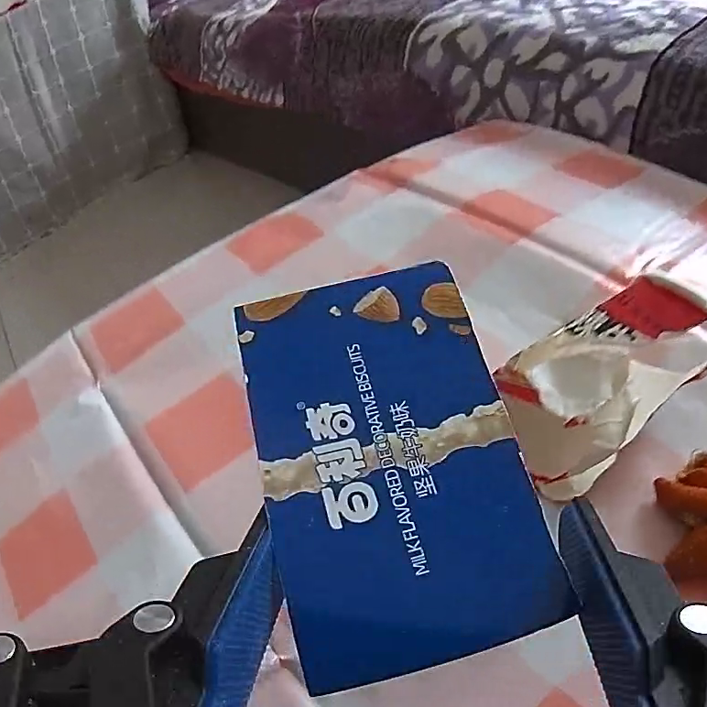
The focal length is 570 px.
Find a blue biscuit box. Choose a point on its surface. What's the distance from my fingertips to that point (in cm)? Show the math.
Where the fingertips would meet: pixel (436, 527), depth ≈ 12.9 cm
Blue biscuit box: pixel (396, 470), depth ≈ 11.1 cm
Forward = object depth - fingertip depth = 11.1 - 12.9 = -1.8 cm
Right of the fingertips ≈ -0.8 cm
Down from the fingertips ≈ -1.7 cm
Total distance = √(forward² + right² + down²) = √((-1.8)² + (-0.8)² + (-1.7)²) = 2.6 cm
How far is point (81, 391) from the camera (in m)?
0.292
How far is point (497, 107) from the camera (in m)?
0.523
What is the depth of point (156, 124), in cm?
111.1
